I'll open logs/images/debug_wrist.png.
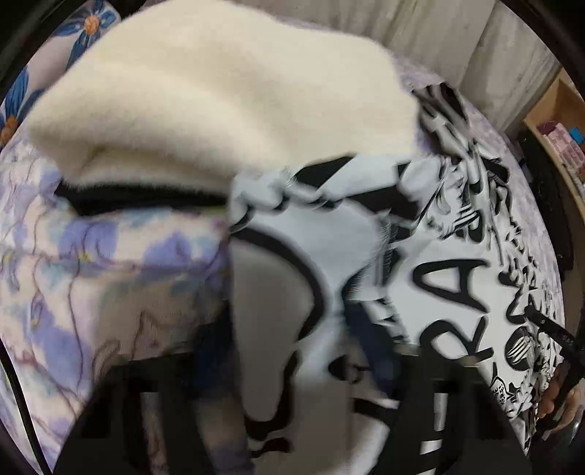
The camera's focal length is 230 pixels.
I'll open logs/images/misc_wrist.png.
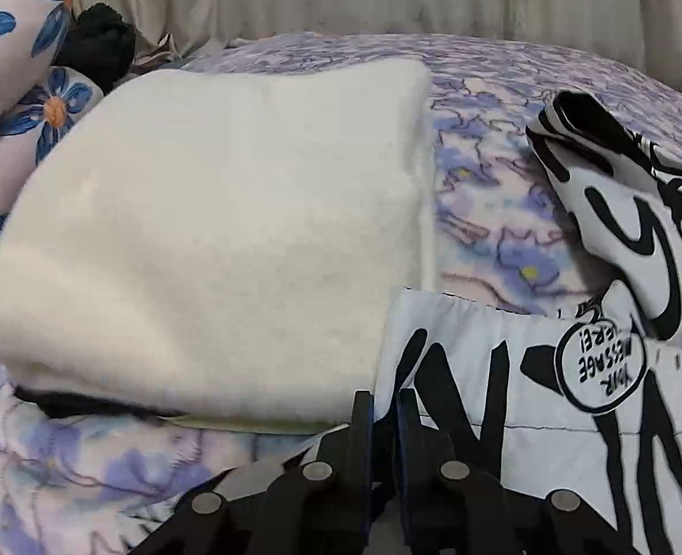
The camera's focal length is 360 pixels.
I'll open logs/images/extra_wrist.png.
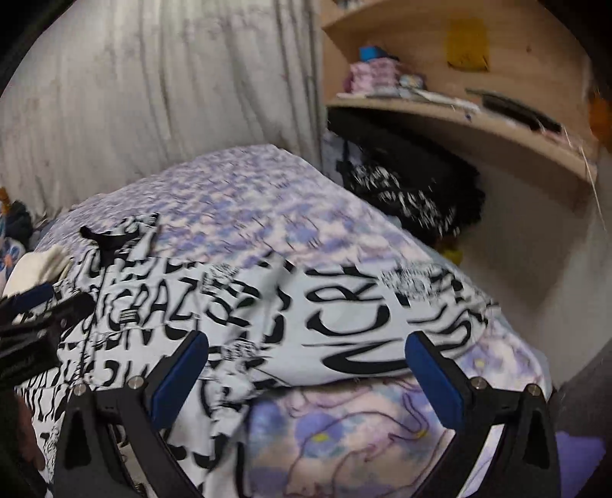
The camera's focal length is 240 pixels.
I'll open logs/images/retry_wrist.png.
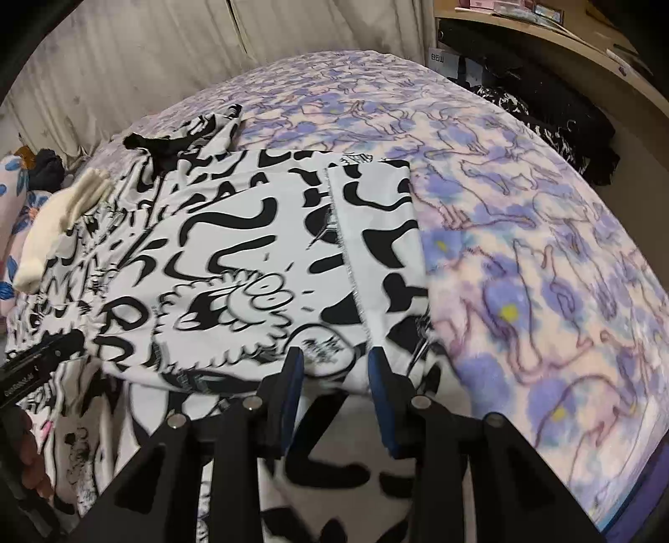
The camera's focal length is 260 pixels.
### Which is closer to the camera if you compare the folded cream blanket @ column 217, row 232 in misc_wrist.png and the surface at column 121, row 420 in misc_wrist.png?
the folded cream blanket @ column 217, row 232 in misc_wrist.png

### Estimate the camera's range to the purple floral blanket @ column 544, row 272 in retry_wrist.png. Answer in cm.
It's 16.0 centimetres away.

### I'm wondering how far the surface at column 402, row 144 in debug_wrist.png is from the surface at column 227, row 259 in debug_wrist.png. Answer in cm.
Estimated: 11.6 centimetres.

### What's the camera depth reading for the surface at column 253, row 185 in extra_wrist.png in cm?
Maybe 68.7 centimetres.

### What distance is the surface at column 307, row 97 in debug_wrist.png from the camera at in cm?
Maybe 9.4 centimetres.

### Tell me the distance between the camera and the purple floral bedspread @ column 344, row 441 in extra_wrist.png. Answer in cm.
Maybe 16.7 centimetres.

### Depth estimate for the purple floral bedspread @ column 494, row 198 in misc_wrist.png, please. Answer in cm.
Somewhere near 24.8 centimetres.

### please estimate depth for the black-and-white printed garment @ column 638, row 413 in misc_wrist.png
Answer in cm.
10.5 centimetres.

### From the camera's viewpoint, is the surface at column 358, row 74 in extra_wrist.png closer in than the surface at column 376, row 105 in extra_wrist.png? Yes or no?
no

